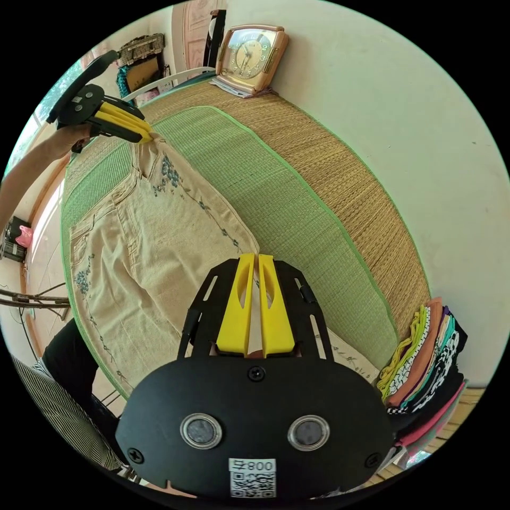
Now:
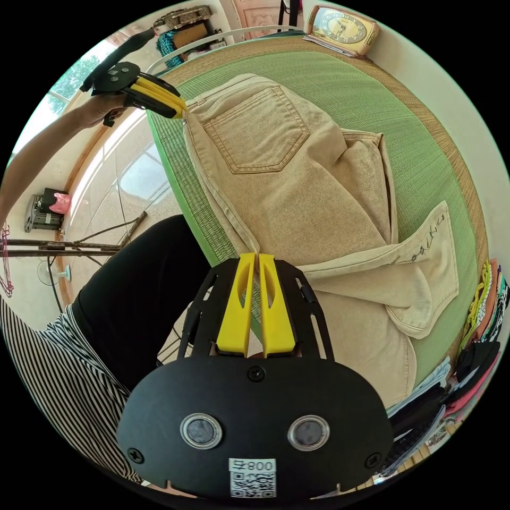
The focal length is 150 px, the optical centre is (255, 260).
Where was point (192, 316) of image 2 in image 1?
on the gripper
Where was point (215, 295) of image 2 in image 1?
on the gripper
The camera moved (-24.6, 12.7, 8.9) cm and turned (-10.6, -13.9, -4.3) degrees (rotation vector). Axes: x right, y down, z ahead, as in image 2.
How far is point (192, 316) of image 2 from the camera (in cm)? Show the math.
Same point in image 1: it moves with the camera, so can't triangulate
Depth ~ 7.0 cm
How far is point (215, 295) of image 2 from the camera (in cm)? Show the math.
Same point in image 1: it moves with the camera, so can't triangulate
Depth ~ 8.0 cm
